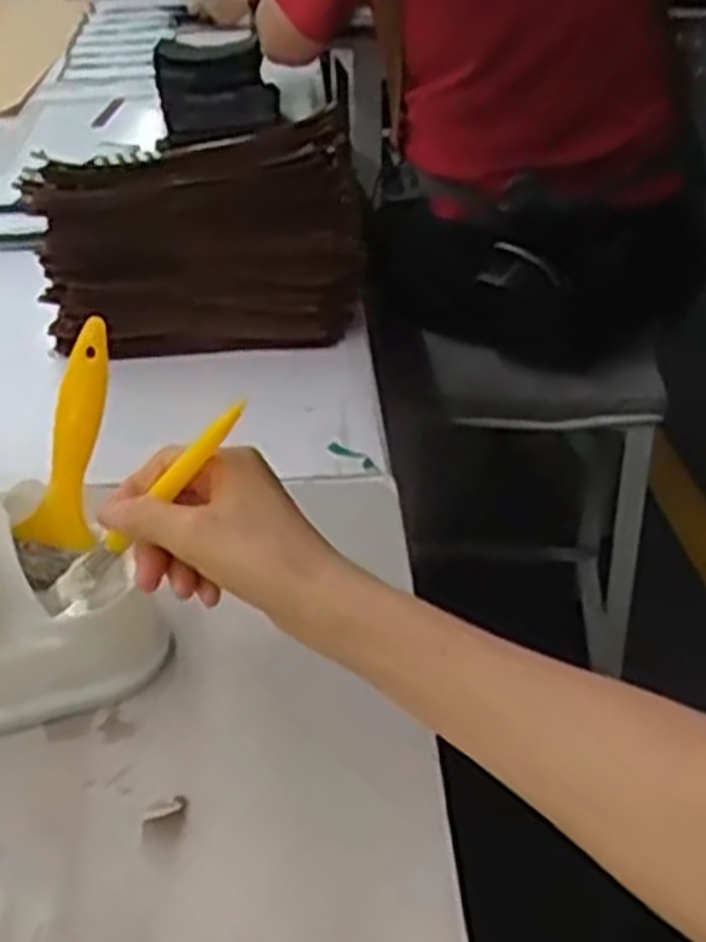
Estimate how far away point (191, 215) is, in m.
0.858
